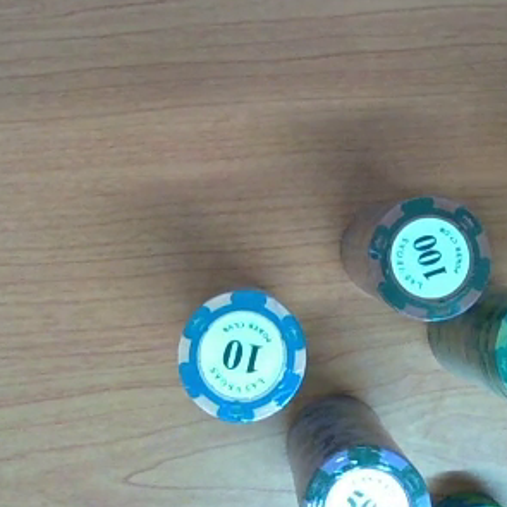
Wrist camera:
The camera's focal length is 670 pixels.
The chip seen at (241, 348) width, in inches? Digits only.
1.5
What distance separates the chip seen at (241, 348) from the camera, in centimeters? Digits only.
20.8
